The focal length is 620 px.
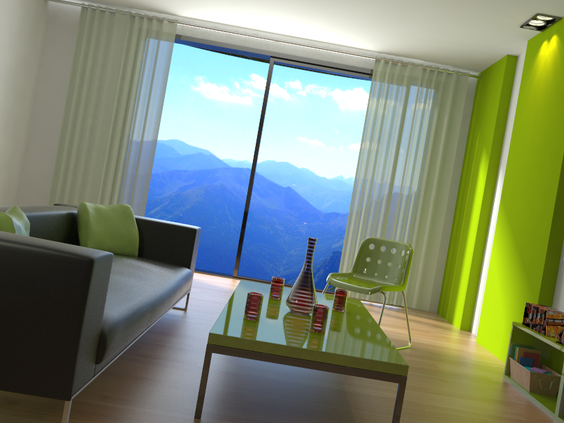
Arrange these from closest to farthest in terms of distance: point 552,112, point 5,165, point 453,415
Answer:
point 453,415, point 552,112, point 5,165

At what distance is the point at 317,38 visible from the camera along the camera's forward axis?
6.41 metres

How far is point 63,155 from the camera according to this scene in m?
6.56

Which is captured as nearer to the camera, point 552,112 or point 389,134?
point 552,112

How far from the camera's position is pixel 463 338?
5374mm

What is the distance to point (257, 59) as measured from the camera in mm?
12801

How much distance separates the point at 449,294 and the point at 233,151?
7.32m

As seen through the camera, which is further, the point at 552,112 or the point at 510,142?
the point at 510,142

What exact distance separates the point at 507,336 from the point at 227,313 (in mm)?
2632

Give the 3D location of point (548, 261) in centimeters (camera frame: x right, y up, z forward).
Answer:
(182, -34, 418)

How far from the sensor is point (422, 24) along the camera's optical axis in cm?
534

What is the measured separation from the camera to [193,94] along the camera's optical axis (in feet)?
41.4

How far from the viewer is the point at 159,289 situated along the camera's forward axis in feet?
10.7

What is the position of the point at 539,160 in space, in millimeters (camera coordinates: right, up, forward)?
(1929, 382, 4563)

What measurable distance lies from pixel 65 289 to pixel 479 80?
559 centimetres

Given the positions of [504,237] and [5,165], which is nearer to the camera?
[504,237]

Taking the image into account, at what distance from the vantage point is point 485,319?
5.16m

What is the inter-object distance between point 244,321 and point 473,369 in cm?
210

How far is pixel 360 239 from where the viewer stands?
654 cm

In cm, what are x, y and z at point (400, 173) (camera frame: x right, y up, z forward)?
(126, 40, 654)

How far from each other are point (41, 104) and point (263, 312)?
465cm

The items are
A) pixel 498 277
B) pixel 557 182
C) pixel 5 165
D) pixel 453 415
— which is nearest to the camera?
pixel 453 415

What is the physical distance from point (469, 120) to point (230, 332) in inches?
194
